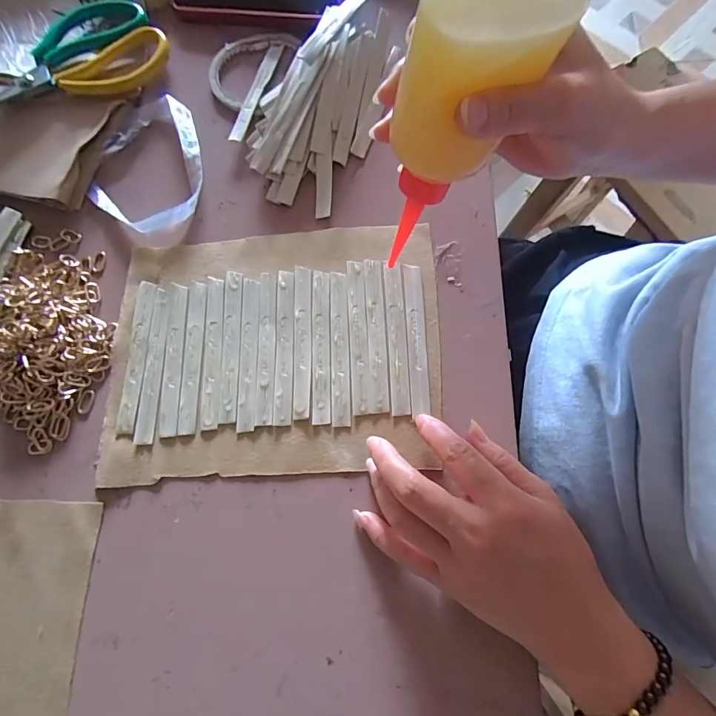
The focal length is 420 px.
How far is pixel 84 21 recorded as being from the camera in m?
0.394

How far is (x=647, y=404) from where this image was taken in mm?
253

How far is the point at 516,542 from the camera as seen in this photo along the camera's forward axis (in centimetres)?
21.6

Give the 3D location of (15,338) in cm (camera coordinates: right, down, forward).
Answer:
(-24.6, -1.4, 30.0)

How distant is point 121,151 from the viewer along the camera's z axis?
359 millimetres

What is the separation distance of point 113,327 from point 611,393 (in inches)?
14.04

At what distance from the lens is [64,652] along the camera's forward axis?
10.35 inches

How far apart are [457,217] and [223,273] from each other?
0.613 feet

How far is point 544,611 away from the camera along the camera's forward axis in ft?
0.709

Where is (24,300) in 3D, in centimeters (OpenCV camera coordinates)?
(-25.1, -4.3, 31.5)

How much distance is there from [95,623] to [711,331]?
0.392 m

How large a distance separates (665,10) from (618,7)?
125 mm

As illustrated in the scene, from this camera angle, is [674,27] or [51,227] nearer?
[51,227]

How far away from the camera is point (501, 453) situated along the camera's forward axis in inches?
10.03

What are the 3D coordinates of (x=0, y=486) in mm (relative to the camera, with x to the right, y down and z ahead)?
(-250, 90, 292)

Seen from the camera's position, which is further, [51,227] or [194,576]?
[51,227]

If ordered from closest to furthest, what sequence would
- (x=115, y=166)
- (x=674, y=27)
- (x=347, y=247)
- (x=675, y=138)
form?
(x=675, y=138), (x=347, y=247), (x=115, y=166), (x=674, y=27)

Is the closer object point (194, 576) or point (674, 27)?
point (194, 576)

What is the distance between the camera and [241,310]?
12.43 inches

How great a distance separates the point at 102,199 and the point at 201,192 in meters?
0.083

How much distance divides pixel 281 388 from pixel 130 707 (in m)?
0.213

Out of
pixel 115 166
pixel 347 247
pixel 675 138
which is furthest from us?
pixel 115 166

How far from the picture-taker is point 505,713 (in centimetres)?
23.6
